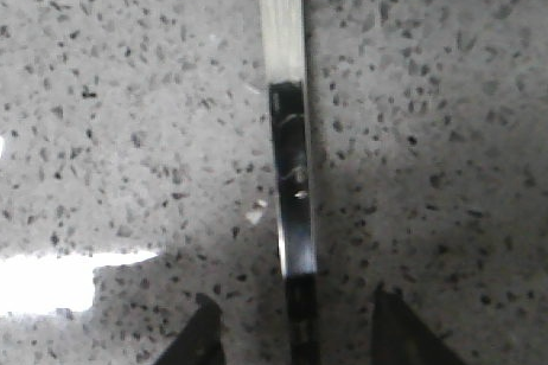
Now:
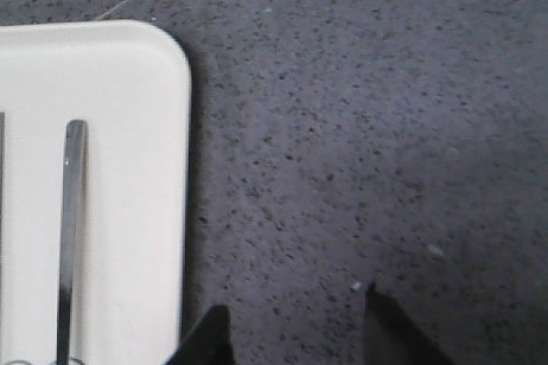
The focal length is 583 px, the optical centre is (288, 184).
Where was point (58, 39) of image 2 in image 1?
out of view
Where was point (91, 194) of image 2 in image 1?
out of view
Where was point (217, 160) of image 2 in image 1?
out of view
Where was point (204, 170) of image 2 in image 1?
out of view
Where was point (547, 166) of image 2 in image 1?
[443, 130]
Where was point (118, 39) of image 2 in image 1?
out of view
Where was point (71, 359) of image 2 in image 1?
out of view
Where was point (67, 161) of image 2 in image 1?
out of view
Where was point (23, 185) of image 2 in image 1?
out of view
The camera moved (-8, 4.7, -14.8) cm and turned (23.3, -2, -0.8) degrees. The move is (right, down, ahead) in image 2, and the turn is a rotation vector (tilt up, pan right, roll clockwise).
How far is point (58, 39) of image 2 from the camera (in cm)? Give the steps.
Same point in image 1: out of view, so can't triangulate
Depth by eye ≈ 29.0 cm
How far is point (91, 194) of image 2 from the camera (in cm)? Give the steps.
Same point in image 1: out of view, so can't triangulate
Depth by eye ≈ 27.4 cm
